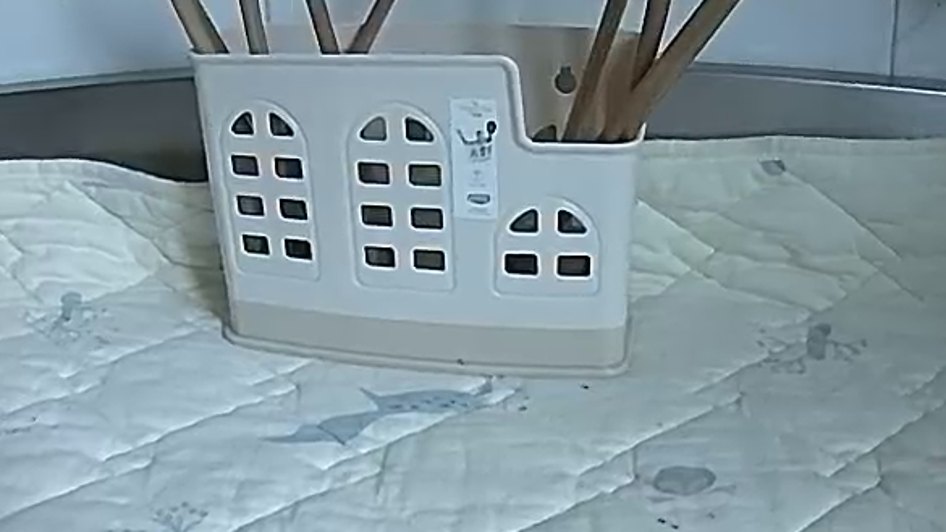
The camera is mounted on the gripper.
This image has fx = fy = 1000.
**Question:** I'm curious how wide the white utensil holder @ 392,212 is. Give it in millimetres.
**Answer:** 187 mm

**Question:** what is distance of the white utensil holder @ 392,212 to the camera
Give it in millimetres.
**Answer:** 420 mm

